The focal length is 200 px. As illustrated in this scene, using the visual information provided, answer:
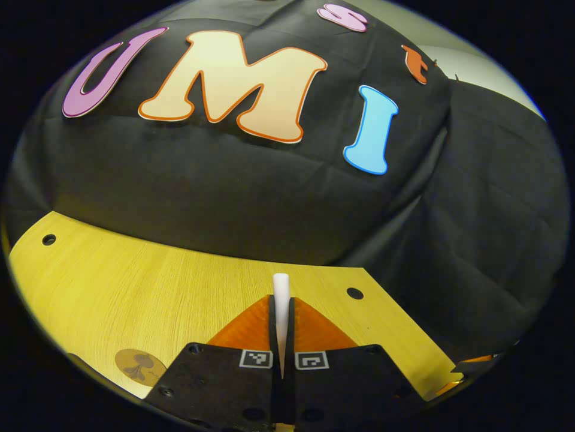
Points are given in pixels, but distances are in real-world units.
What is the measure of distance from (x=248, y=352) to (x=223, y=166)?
1.262ft

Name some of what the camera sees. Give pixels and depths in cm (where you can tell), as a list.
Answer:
- round coaster (140, 364)
- white toothbrush handle (280, 299): 12.7 cm

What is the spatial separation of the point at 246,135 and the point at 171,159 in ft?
0.547

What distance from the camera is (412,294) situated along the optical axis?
0.663 metres

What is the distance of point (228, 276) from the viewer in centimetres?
42.0

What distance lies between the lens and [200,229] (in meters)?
0.435

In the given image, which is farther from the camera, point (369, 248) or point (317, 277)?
point (369, 248)

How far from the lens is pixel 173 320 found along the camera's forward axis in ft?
0.789

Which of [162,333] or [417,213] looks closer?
[162,333]

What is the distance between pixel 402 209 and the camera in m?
0.681

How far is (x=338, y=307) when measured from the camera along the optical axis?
407 mm

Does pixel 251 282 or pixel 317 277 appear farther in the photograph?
pixel 317 277

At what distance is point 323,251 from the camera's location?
23.86 inches

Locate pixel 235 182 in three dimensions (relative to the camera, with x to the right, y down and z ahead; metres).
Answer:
(-0.114, -0.085, 0.404)

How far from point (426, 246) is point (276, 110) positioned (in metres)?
0.826

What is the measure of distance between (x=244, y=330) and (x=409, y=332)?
51.4 centimetres

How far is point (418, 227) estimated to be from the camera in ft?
2.404

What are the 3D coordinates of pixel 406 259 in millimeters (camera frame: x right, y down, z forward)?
(564, 229, 756)
